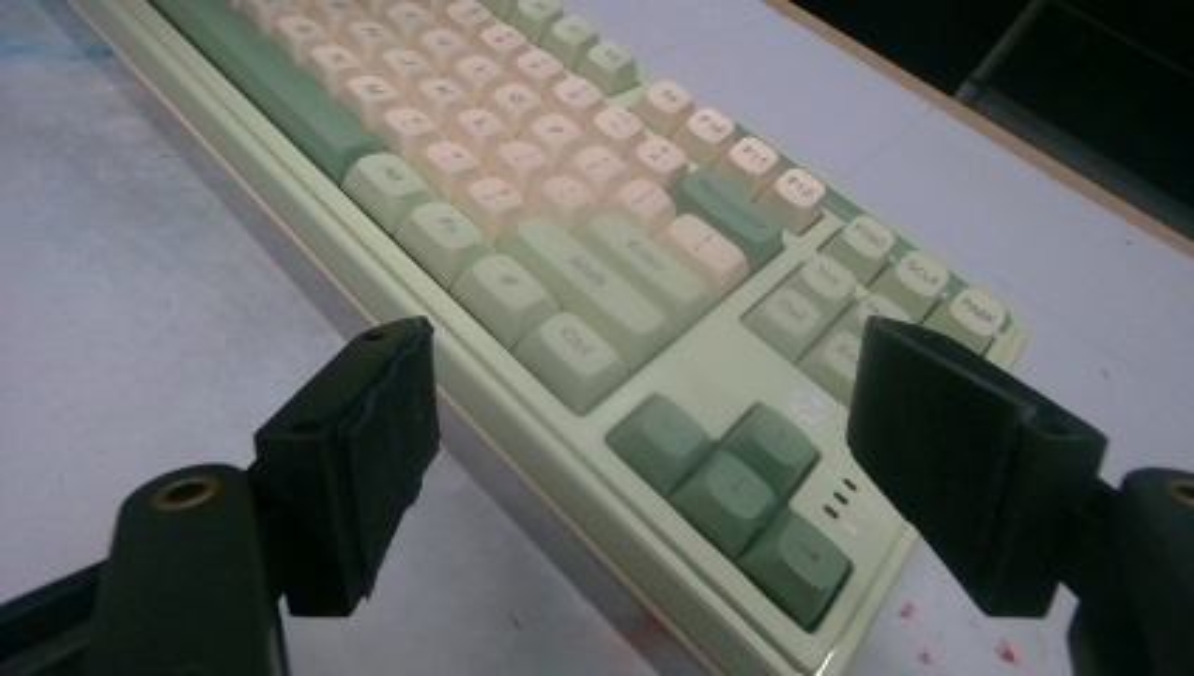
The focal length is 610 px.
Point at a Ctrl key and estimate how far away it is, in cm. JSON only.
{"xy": [564, 353], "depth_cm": 14.2}
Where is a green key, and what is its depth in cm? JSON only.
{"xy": [657, 440], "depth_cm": 13.3}
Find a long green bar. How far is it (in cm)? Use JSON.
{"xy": [316, 122], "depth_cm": 17.1}
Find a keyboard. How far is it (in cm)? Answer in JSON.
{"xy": [528, 201], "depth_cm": 17.8}
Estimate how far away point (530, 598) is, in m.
0.133
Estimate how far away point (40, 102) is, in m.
0.186
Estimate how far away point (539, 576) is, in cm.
13.7
